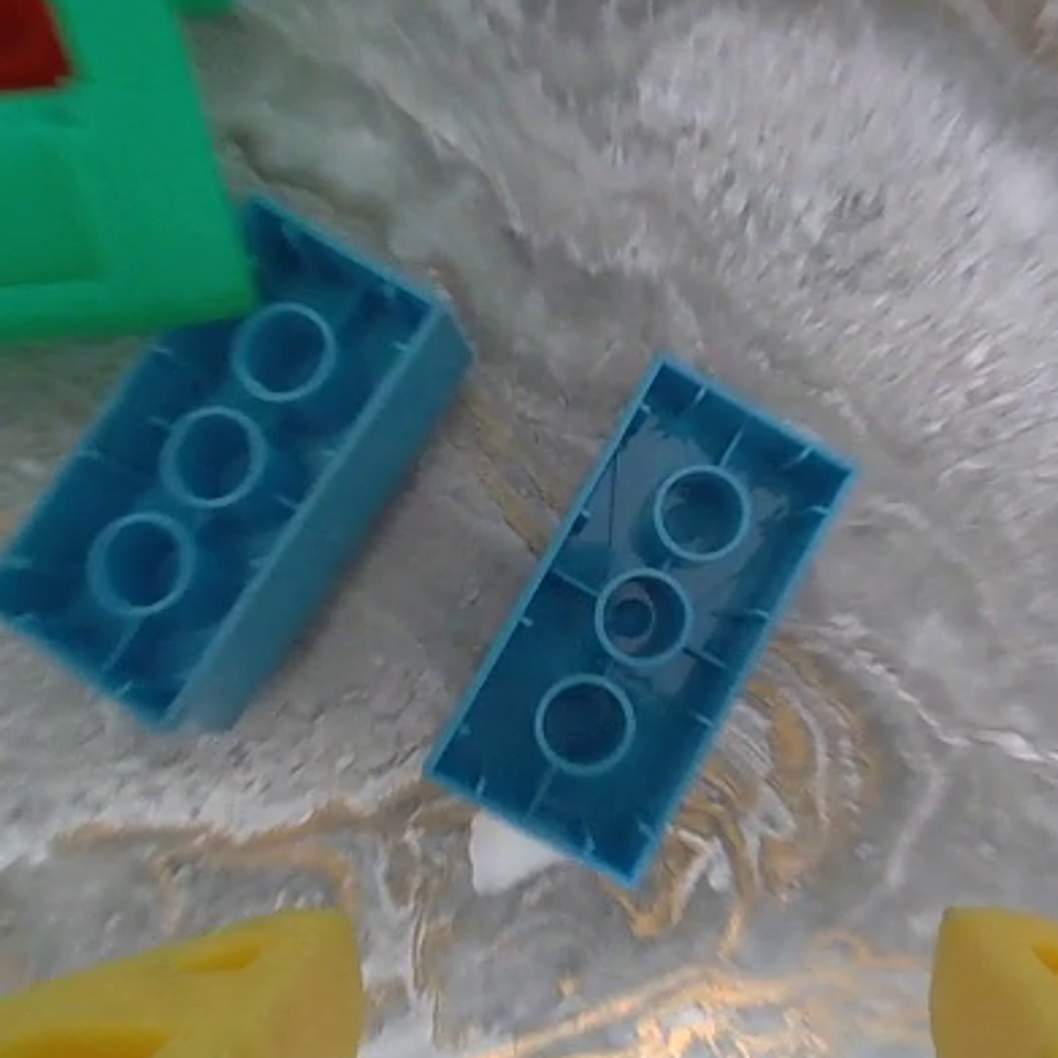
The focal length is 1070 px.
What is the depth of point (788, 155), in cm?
16.8
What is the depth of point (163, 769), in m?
0.15
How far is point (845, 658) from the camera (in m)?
0.17
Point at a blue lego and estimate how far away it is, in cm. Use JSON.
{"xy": [583, 729], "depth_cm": 14.1}
